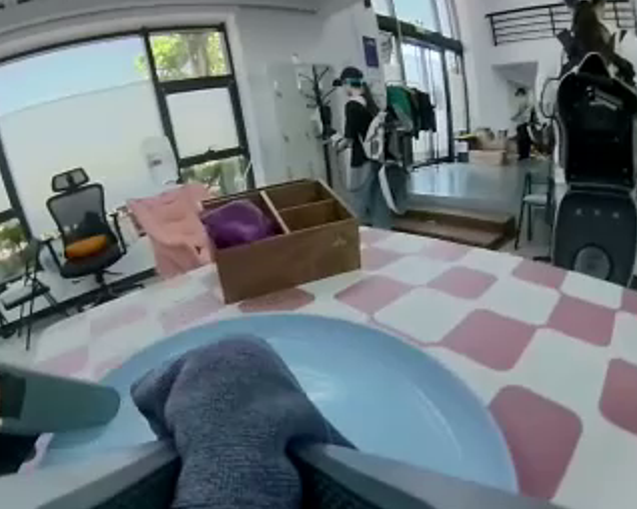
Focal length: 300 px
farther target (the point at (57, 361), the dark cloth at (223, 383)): the point at (57, 361)
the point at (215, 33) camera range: 3.0 m
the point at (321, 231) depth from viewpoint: 0.4 m
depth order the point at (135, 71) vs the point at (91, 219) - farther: the point at (135, 71)
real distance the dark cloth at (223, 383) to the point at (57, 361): 0.3 m
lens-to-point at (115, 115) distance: 2.5 m
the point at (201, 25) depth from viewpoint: 2.9 m
